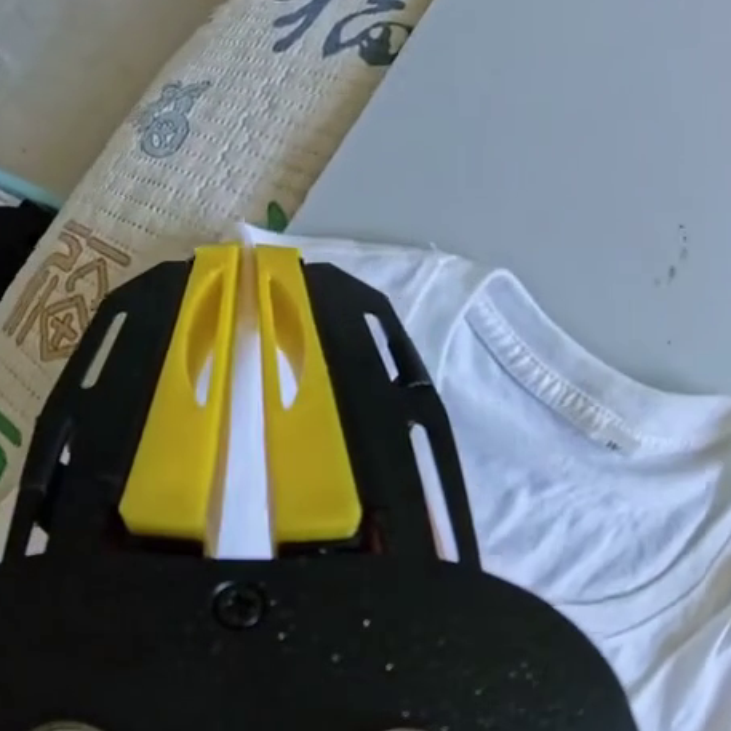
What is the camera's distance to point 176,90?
356 millimetres

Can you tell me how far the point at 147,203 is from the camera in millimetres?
325

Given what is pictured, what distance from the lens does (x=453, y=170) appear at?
310 mm

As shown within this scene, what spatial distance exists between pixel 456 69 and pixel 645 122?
0.583 feet

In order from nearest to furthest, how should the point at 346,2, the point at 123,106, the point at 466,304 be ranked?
the point at 466,304 → the point at 346,2 → the point at 123,106

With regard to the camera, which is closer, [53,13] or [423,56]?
[423,56]

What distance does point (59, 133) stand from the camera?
3.524 ft

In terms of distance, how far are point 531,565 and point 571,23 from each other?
0.457 m

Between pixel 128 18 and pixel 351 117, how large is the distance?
1.550 metres

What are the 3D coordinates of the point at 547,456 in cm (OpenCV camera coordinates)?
(11.6, 6.0, 28.4)

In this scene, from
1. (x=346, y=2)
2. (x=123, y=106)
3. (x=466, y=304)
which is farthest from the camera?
(x=123, y=106)

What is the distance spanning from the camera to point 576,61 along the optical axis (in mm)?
337

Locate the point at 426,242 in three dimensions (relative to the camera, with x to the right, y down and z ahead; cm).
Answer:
(4.3, -8.1, 30.0)

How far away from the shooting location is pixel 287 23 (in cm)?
36.4

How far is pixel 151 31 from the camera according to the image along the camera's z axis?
1145mm

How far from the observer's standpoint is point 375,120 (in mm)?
312

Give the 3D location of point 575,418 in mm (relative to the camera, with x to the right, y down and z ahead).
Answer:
(134, 37, 283)

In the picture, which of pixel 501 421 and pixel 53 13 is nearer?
pixel 501 421

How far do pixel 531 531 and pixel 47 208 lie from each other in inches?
31.49

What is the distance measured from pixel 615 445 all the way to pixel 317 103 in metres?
0.344

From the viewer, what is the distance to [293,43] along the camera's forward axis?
1.167ft

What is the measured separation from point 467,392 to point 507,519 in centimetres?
8.3

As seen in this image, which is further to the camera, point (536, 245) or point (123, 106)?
point (123, 106)
